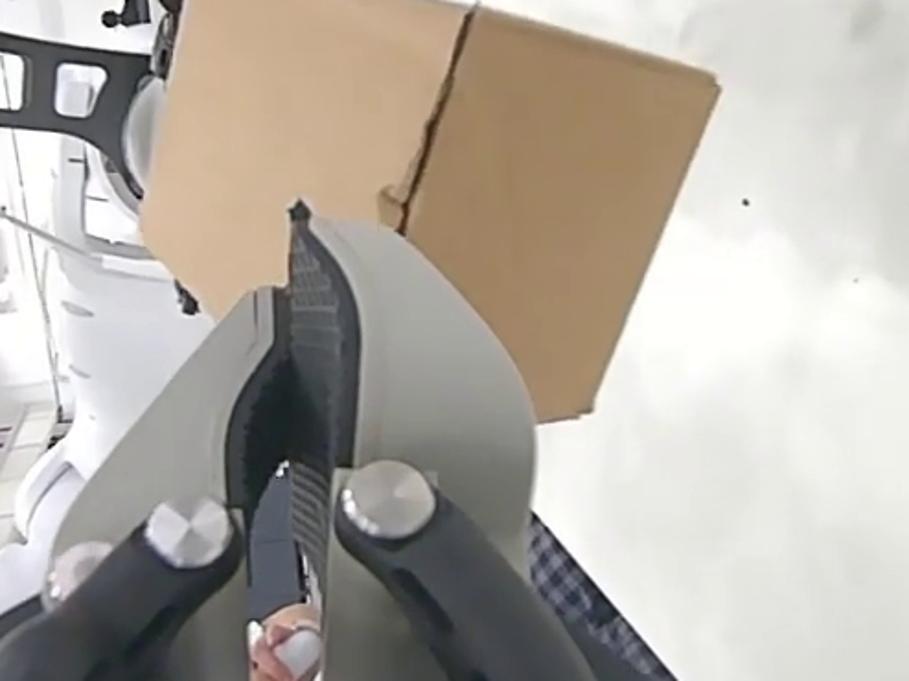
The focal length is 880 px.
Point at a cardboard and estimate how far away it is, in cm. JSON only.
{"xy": [534, 155], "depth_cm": 15.2}
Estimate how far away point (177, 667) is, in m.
0.081
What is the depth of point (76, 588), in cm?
7.7
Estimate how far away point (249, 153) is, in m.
0.183
